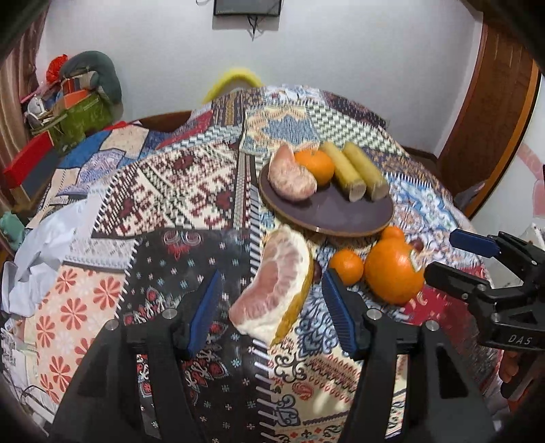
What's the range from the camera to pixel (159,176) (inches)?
10.8 inches, roughly.
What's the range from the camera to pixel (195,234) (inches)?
8.2 inches, roughly.
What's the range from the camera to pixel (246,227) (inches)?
8.8 inches, roughly.
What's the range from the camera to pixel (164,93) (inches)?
43.8 inches, roughly.
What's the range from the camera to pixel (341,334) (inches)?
3.0 inches, roughly.
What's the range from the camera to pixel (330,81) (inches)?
48.2 inches, roughly.
